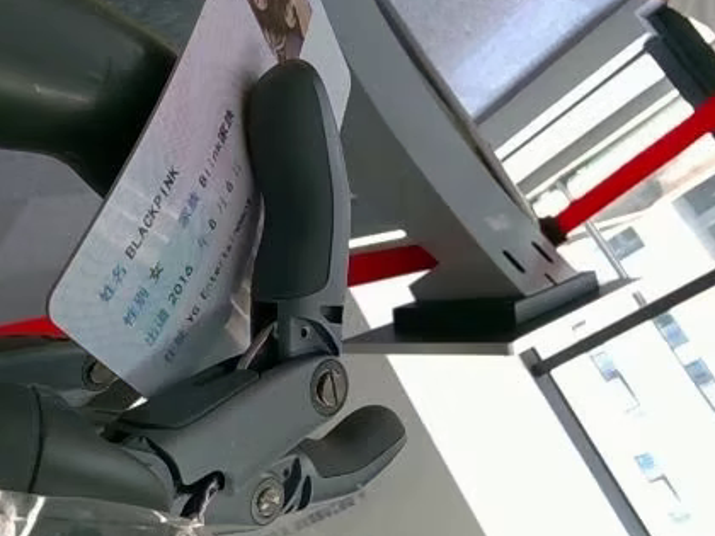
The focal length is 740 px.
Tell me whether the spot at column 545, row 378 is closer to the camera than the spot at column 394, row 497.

nope

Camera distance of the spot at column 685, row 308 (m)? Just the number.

3.66

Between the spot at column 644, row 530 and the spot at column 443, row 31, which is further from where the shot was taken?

spot at column 644, row 530

